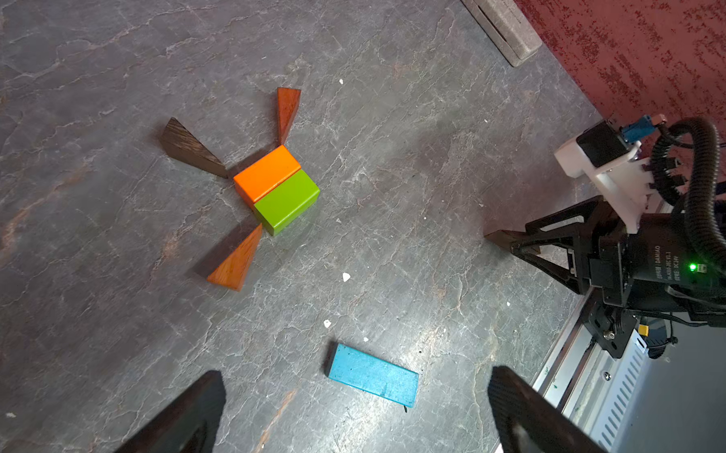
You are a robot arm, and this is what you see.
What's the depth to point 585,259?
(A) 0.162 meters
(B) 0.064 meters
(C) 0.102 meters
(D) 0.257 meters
D
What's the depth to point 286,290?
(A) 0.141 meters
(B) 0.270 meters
B
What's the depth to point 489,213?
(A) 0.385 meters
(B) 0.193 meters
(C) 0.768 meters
A
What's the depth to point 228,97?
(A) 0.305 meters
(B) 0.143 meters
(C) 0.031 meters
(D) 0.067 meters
A
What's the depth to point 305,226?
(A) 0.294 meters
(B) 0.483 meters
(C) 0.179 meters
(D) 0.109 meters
A
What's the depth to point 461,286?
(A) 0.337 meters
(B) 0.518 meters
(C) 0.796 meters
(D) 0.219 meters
A
